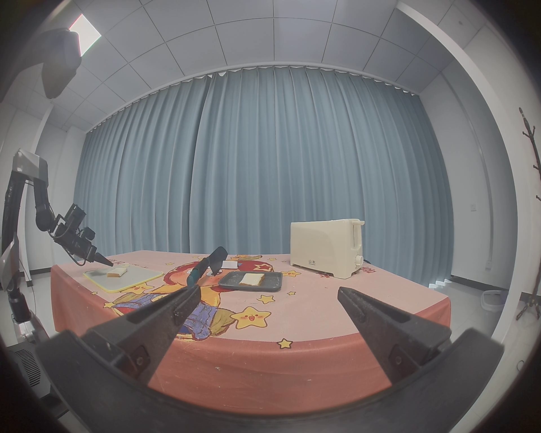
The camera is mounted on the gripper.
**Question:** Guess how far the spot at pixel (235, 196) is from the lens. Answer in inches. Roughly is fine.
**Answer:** 49 inches

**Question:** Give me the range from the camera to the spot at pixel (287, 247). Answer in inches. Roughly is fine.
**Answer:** 48 inches

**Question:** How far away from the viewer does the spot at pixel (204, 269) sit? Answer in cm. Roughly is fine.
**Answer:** 36 centimeters

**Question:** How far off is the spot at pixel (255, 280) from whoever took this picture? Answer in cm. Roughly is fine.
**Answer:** 35 centimeters

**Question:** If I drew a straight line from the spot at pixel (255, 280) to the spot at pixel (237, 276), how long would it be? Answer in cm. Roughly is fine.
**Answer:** 8 centimeters

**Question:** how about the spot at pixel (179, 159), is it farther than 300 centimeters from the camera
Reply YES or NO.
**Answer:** NO

